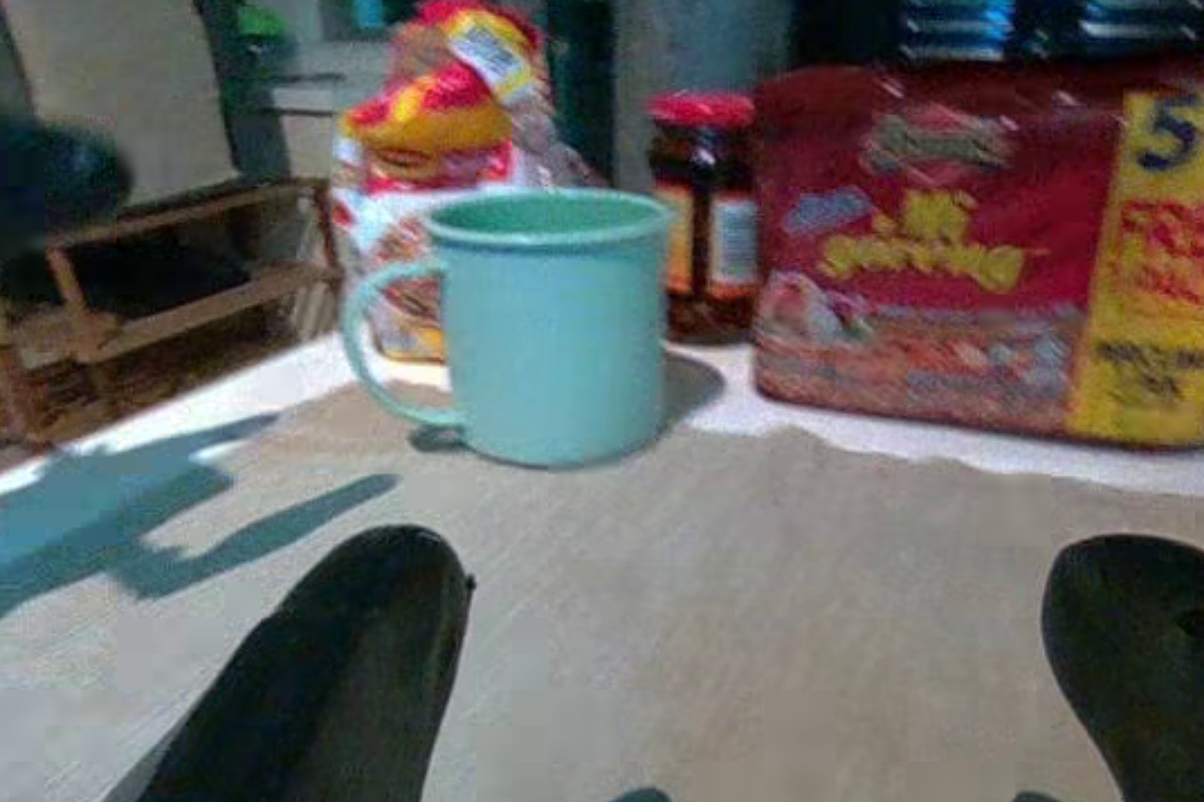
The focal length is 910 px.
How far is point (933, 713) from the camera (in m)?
0.199
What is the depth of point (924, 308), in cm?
32.5
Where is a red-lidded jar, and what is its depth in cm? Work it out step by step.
Pixel: (699, 156)
Opposite edges: (700, 92), (707, 341)
Apparent size = √((707 − 700)² + (341 − 92)²) = 249 px
Physical size ≈ 10.7 cm
Distance = focal length × physical size / apparent size = 910 × 10.7 / 249 = 39.1 cm
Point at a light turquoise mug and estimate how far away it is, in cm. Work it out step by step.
Pixel: (553, 302)
Opposite edges: (342, 319), (661, 331)
Apparent size = √((661 − 342)² + (331 − 319)²) = 319 px
Physical size ≈ 10.3 cm
Distance = focal length × physical size / apparent size = 910 × 10.3 / 319 = 29.4 cm
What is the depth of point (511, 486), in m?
0.299
